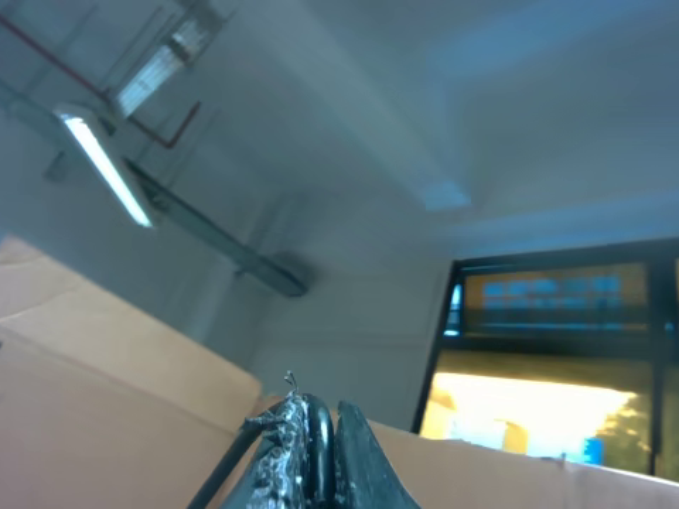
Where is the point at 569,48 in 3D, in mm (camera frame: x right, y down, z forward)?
(969, -869, 1935)

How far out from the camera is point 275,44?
2.586m

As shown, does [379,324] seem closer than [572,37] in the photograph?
No

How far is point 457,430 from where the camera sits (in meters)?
3.121

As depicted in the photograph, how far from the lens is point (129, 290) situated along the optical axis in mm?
4592

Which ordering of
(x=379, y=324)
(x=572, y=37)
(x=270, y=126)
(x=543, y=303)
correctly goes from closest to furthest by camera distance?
(x=572, y=37) < (x=543, y=303) < (x=270, y=126) < (x=379, y=324)

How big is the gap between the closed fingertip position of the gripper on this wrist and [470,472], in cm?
65.5

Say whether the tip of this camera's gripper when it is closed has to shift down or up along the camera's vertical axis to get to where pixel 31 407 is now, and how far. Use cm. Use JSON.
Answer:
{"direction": "down", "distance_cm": 25.7}

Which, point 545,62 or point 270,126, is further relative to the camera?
point 270,126

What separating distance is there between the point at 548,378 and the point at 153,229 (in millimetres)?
3899

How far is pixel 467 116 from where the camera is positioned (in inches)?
97.73

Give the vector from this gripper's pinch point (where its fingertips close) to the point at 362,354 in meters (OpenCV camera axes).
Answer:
(0.206, 0.846, 3.978)

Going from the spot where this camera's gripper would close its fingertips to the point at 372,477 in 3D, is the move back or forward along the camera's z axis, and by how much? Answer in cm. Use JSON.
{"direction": "back", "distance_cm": 3.3}

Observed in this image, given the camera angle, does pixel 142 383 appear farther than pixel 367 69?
No

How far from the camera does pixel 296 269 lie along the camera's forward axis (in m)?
5.221

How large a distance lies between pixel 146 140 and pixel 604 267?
381.9 centimetres

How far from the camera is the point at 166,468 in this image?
3.300ft

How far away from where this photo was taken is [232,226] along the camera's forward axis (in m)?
4.937

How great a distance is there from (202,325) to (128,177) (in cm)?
194.6

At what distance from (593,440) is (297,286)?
3332 millimetres

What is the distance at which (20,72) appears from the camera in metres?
3.659

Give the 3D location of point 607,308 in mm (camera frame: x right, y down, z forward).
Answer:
(1625, 330, 2797)

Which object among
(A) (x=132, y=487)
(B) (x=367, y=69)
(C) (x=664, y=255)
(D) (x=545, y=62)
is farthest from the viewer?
(C) (x=664, y=255)

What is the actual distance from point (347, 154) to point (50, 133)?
9.047 ft

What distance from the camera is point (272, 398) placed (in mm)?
1175

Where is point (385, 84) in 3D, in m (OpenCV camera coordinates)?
(0.252, -0.939, 2.522)

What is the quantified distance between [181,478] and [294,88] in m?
2.419
